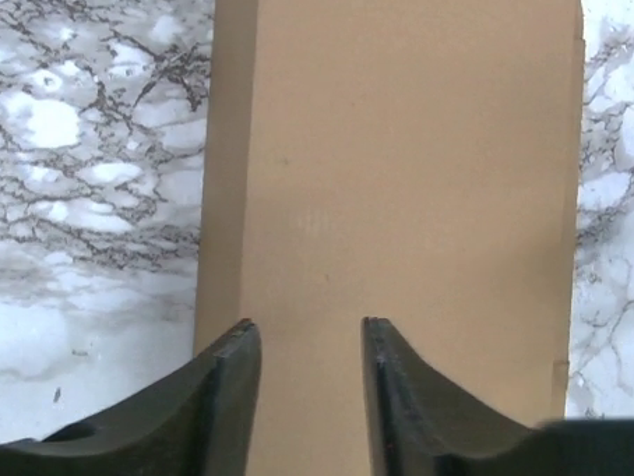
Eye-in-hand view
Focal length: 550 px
* **lens-to-spot at (169, 270) distance (mm):** 261
* **lens-to-spot at (518, 293) distance (mm):** 278
* **lens-to-spot at (397, 257) distance (mm):** 243
* **lens-to-spot at (138, 305) distance (mm):** 255
